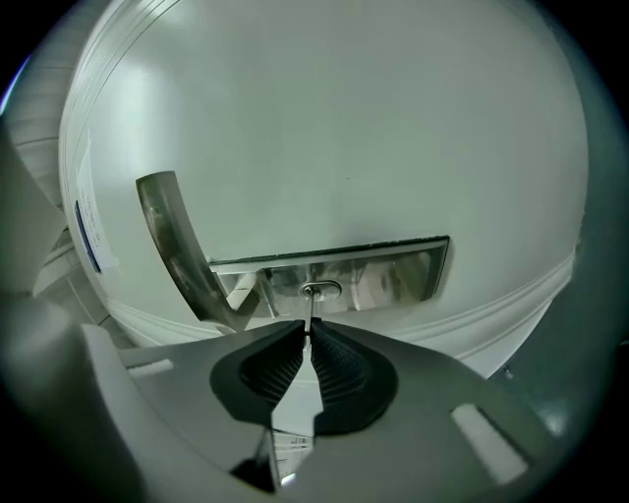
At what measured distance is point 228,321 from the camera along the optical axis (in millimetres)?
112

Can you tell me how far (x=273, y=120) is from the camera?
8.7 centimetres

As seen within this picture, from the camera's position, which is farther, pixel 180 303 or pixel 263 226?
pixel 180 303

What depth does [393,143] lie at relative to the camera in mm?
90

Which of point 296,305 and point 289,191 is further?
point 296,305

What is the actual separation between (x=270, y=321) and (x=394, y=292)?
14.1cm

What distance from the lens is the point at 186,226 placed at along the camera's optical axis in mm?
79

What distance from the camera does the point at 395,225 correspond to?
11.4 cm

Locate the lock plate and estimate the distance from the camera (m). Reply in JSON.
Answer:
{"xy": [393, 271], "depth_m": 0.128}

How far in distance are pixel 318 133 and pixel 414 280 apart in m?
0.16

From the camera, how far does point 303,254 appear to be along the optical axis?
132 mm

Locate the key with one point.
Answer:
[311,307]

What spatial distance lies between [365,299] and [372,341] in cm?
7.4

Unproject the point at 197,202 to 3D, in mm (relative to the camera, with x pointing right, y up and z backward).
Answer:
(-109, 44, -114)

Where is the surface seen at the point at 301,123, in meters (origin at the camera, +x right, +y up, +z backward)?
(-0.009, 0.091, -0.088)

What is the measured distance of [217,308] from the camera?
0.308 ft

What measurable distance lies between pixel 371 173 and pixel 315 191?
4.5 centimetres

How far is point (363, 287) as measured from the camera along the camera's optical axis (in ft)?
0.45
